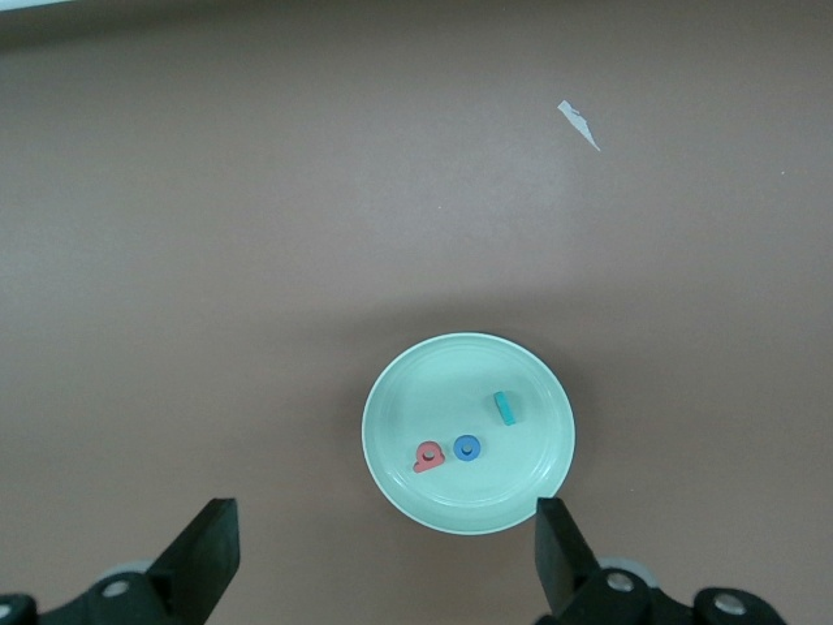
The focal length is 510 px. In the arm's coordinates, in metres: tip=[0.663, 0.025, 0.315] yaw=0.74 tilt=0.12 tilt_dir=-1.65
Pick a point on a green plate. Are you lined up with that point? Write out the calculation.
Green plate: pixel (391, 392)
Spot straight below the gripper: (440, 324)
Error right in the image ≈ -0.048 m
Error up in the image ≈ -0.063 m
Image right, in the arm's axes = (cos(yaw), sin(yaw)) = (cos(0.74), sin(0.74)) = (0.738, 0.674)
Image up, in the arm's axes = (-sin(yaw), cos(yaw)) = (-0.674, 0.738)
Move = error right × image right + error up × image up = -0.048 × (0.738, 0.674) + (-0.063) × (-0.674, 0.738) = (0.007, -0.079) m
Target = tip + move = (0.663, 0.025) + (0.007, -0.079) = (0.670, -0.054) m
Distance to move = √(0.007² + (-0.079)²) = 0.079 m
Lined up (within 0.02 m)? 0.079 ≥ 0.02, so no
